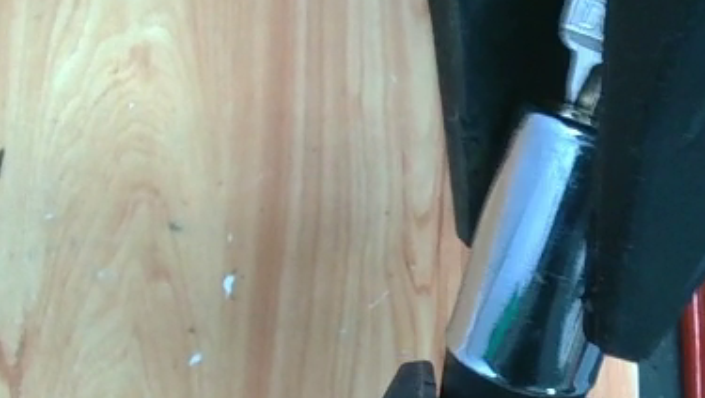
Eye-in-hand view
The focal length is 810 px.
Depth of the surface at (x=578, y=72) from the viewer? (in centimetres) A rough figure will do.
11 centimetres
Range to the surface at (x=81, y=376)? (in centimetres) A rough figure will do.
27 centimetres
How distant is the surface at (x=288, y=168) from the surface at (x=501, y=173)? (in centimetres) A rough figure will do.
18 centimetres
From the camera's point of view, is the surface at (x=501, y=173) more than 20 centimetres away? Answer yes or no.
no
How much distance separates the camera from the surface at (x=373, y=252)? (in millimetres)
278 millimetres
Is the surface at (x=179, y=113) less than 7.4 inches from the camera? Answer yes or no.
no
